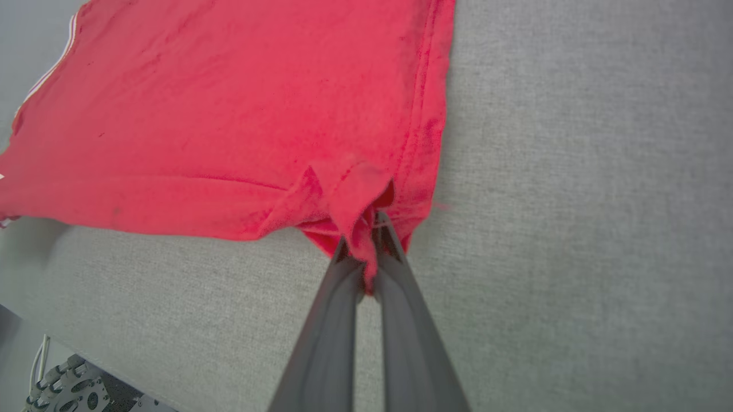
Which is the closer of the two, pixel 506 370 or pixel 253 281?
pixel 506 370

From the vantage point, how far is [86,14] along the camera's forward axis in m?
0.316

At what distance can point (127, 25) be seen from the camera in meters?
0.274

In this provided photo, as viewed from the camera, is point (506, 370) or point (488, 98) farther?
point (488, 98)

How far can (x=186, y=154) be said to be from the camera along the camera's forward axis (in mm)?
197

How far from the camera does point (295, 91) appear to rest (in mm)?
188

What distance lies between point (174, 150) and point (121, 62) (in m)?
0.145

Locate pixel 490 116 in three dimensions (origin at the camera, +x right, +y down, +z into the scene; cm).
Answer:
(6.8, -4.7, 15.1)

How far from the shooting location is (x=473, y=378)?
128mm

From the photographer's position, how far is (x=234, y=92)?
0.204m

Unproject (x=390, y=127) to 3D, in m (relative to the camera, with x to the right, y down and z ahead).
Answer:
(0.014, -0.043, 0.159)

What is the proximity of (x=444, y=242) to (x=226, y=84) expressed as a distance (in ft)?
0.634

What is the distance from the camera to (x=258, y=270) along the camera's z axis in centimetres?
16.7

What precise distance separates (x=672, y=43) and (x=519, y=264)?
14.8 cm

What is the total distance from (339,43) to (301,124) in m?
0.062

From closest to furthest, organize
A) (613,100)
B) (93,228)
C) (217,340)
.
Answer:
(613,100) < (217,340) < (93,228)

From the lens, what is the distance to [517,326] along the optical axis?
127mm

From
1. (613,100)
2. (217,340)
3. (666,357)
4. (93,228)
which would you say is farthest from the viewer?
(93,228)

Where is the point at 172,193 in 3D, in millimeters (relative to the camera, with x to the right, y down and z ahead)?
(-135, -7, 193)

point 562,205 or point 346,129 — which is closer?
point 562,205

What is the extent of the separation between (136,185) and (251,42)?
139mm

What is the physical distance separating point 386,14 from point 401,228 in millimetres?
141

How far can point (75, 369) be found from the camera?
418 millimetres
